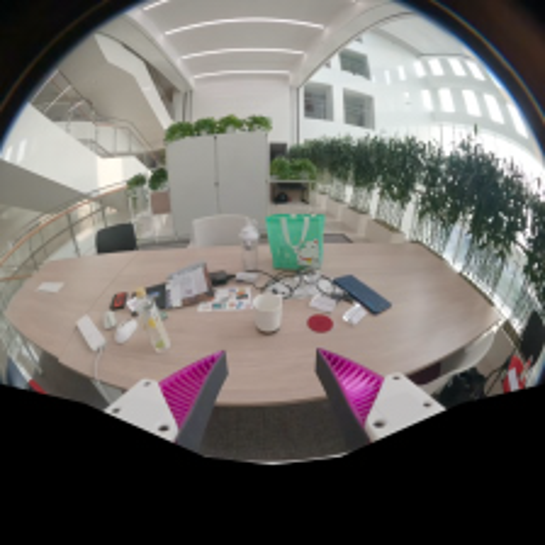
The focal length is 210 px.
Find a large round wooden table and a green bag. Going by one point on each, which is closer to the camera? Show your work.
Large round wooden table: at (414, 305), depth ≈ 76.6 cm
Green bag: at (295, 239), depth ≈ 95.9 cm
Compare the depths: 76.6 < 95.9
Answer: large round wooden table
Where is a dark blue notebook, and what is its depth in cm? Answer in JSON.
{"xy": [361, 295], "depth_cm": 82.4}
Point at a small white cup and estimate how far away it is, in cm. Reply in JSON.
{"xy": [268, 312], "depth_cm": 61.9}
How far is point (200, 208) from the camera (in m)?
3.055
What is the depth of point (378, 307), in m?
0.748
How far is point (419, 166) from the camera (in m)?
2.124
